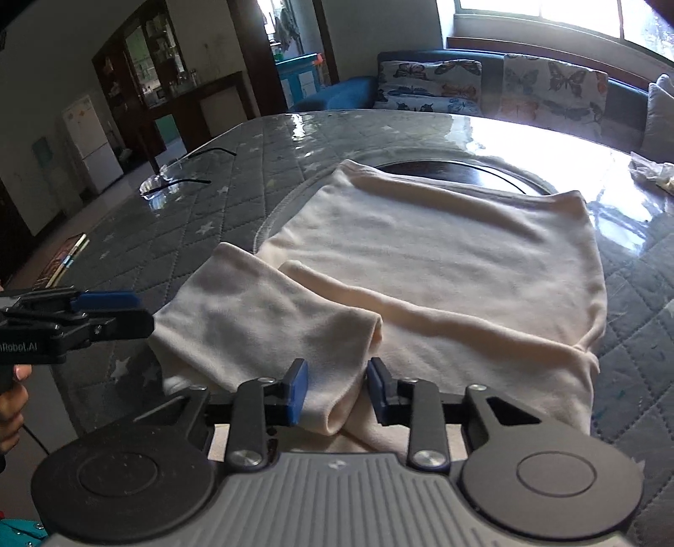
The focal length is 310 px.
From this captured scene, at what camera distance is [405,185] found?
306mm

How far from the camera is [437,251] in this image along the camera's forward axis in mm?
240

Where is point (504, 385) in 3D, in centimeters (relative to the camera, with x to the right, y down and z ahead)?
(8.7, 4.9, 14.1)

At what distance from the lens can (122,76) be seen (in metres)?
2.82

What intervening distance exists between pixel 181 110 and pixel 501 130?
3195 millimetres

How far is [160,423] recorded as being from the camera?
69 millimetres

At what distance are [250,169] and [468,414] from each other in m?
0.47

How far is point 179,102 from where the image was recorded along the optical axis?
2251mm

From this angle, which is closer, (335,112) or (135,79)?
(335,112)

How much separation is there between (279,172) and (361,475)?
1.389 ft

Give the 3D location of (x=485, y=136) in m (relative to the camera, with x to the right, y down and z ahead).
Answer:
(0.228, -0.238, 0.400)

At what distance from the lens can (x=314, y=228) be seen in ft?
0.95

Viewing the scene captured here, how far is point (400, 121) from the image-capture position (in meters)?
0.49

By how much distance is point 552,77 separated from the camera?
1.04 metres

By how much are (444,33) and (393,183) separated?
196.7 centimetres

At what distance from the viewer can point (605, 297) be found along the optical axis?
15.8cm

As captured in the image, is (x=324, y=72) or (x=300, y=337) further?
(x=324, y=72)

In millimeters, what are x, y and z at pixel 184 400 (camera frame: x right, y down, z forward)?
(-45, 32, 79)

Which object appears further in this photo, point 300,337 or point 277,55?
point 277,55

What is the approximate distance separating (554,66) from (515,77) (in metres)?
0.25

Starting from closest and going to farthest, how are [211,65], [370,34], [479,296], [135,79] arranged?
[479,296], [370,34], [211,65], [135,79]

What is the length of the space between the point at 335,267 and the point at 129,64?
4.93 meters

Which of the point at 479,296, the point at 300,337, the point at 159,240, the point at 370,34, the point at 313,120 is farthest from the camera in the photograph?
the point at 370,34
